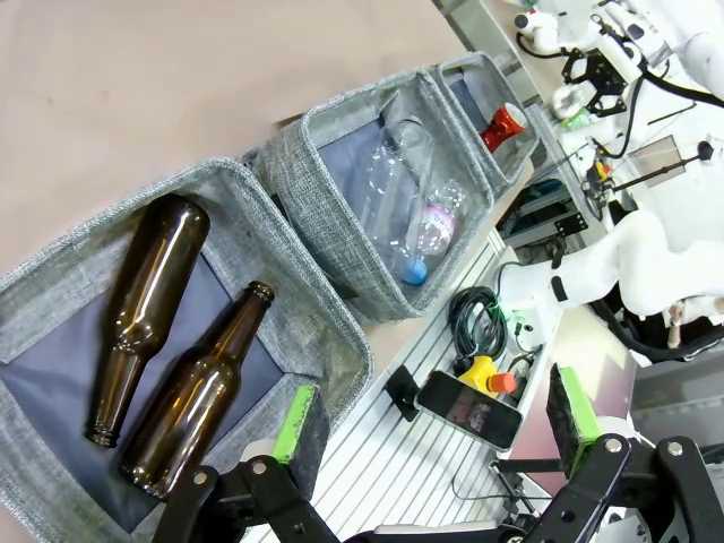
Give me the depth of the spot at pixel (333, 260).
Depth: 0.37 m.
Which one is more in the foreground, the spot at pixel (278, 475) or the spot at pixel (386, 62)?
The spot at pixel (278, 475) is in front.
Between the spot at pixel (625, 378) and the spot at pixel (430, 53), which is further from where the shot was taken?
The spot at pixel (625, 378) lies farther out.
What's the distance from my viewpoint to the spot at pixel (657, 428)?
Depth: 2.52 m.
How far off is the spot at pixel (684, 381) from whoever took this picture?
Its depth is about 2.50 m.
